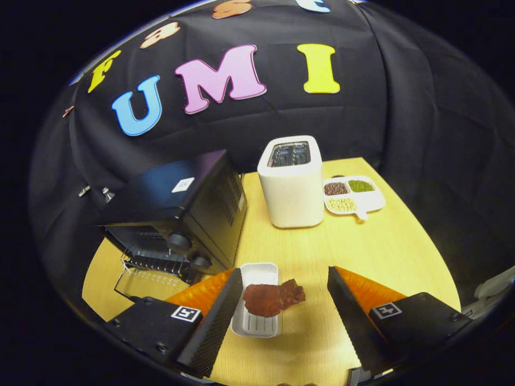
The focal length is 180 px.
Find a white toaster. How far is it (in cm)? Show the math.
Position in the image: (292, 182)
Endpoints: (261, 184), (323, 180)
Size in the image = sqrt((323 - 261)**2 + (184 - 180)**2) = 62 px
Physical size ~ 11.3 cm
Distance from the camera = focal length * physical size / size in the image = 180 * 11.3 / 62 = 32.8 cm
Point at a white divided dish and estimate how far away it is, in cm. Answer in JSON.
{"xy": [357, 200], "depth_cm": 39.0}
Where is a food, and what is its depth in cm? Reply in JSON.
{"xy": [273, 299], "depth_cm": 21.6}
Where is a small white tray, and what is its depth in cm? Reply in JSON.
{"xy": [255, 324], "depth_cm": 20.2}
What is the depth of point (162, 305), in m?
0.060
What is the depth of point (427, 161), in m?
0.567
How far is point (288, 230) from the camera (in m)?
0.376
